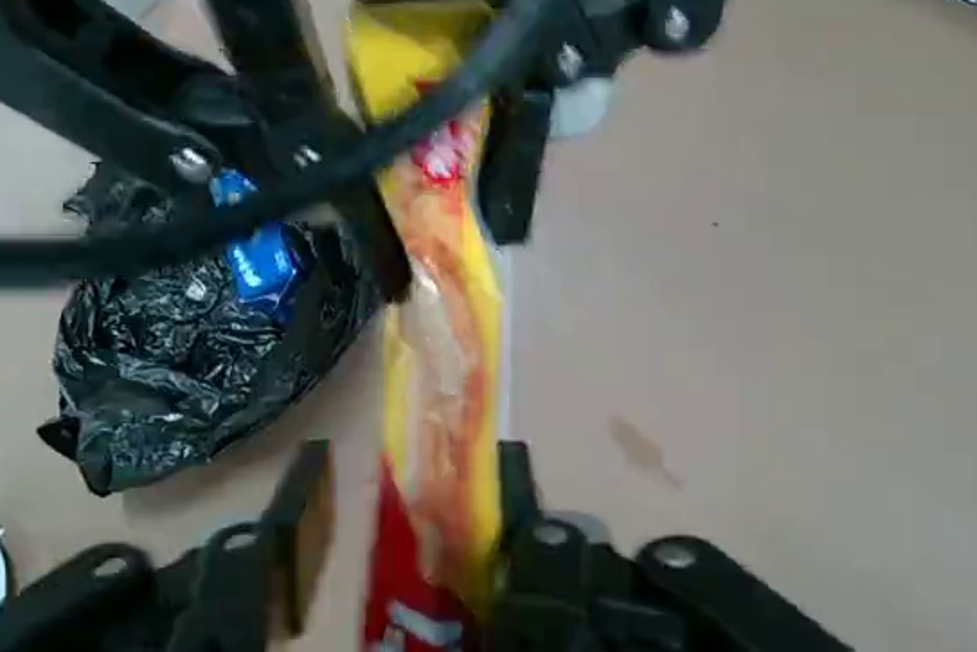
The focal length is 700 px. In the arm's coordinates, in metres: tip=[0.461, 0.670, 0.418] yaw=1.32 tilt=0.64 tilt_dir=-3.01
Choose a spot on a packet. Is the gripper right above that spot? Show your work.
Packet: pixel (436, 332)
Where the gripper would land: (597, 544)
Error right in the picture: about 0.022 m, after correcting for the viewing angle (in raw pixels, the point is left of the landing spot)
Error up in the picture: about 0.013 m
Picture right, in the arm's axes = (cos(yaw), sin(yaw)) = (cos(1.32), sin(1.32)) = (0.248, 0.969)
Picture up, in the arm's axes = (-sin(yaw), cos(yaw)) = (-0.969, 0.248)
Move = error right * picture right + error up * picture up = 0.022 * (0.248, 0.969) + 0.013 * (-0.969, 0.248) = (-0.007, 0.025) m
Target = tip + move = (0.461, 0.670) + (-0.007, 0.025) = (0.454, 0.695) m
Distance to move = sqrt((-0.007)^2 + 0.025^2) = 0.026 m
Lined up (within 0.02 m)? 0.026 >= 0.02, so no
